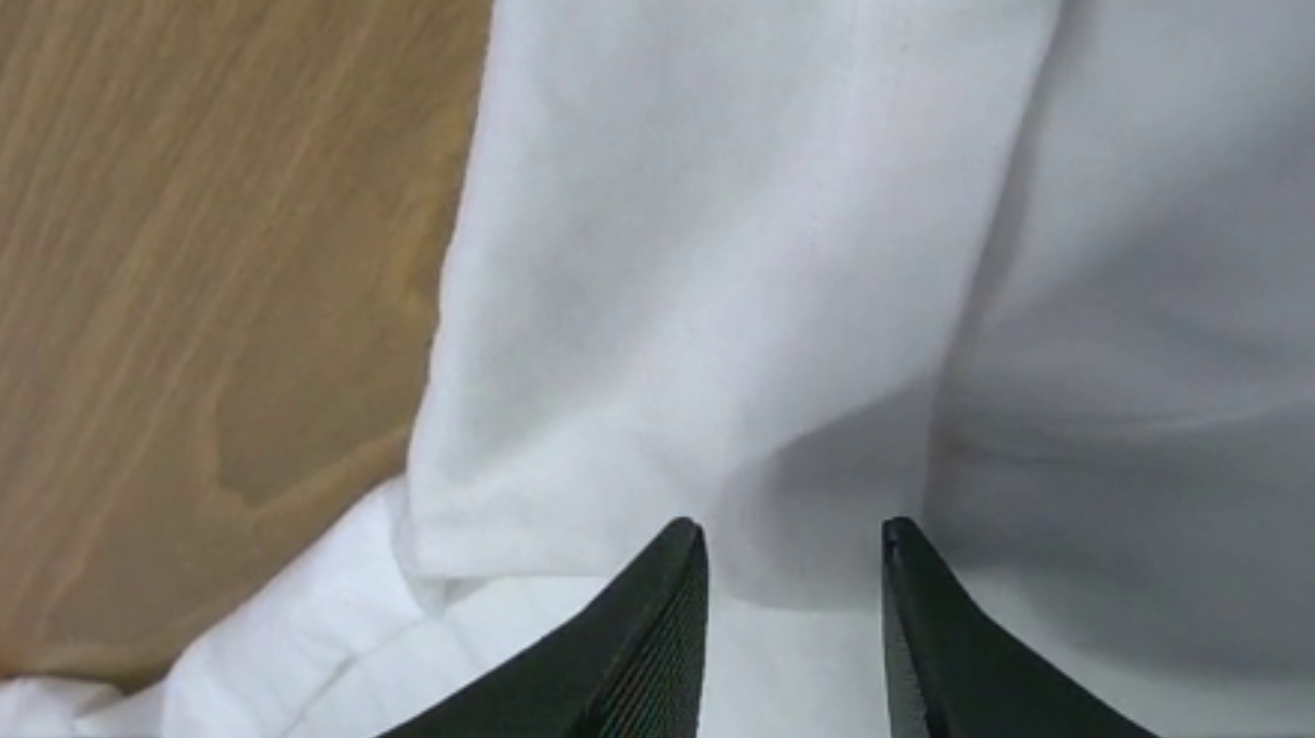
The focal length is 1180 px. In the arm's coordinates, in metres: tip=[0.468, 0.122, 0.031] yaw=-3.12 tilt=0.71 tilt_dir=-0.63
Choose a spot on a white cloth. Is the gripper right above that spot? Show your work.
White cloth: pixel (1307, 118)
Where the gripper would land: (836, 508)
Error right in the picture: about 0.051 m
Error up in the picture: about 0.058 m
Picture right, in the arm's axes = (cos(yaw), sin(yaw)) = (cos(-3.12), sin(-3.12)) = (-1.000, -0.022)
Picture up, in the arm's axes = (-sin(yaw), cos(yaw)) = (0.022, -1.000)
Move = error right * picture right + error up * picture up = 0.051 * (-1.000, -0.022) + 0.058 * (0.022, -1.000) = (-0.050, -0.059) m
New position = tip + move = (0.468, 0.122) + (-0.050, -0.059) = (0.418, 0.063) m
Length of the move = sqrt((-0.050)^2 + (-0.059)^2) = 0.077 m
Lined up (within 0.02 m)? 0.077 >= 0.02, so no
